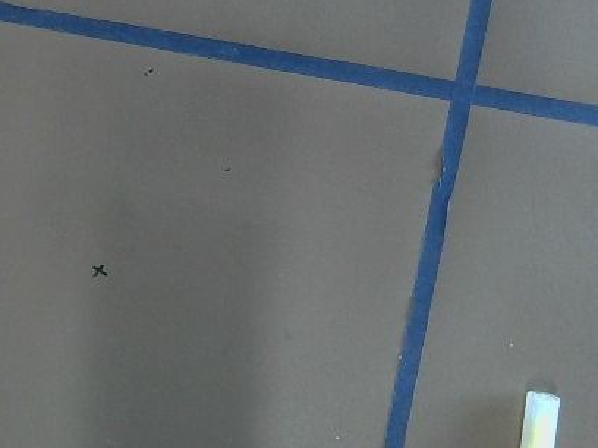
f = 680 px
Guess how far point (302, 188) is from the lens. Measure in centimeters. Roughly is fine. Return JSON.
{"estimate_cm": 35}
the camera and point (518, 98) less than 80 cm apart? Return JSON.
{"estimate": true}
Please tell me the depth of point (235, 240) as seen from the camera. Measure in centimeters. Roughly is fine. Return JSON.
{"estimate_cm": 35}
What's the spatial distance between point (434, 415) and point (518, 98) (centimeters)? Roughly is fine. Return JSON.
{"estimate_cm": 16}
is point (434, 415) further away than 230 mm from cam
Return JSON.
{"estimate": true}
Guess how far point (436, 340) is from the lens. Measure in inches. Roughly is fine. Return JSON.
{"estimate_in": 14}
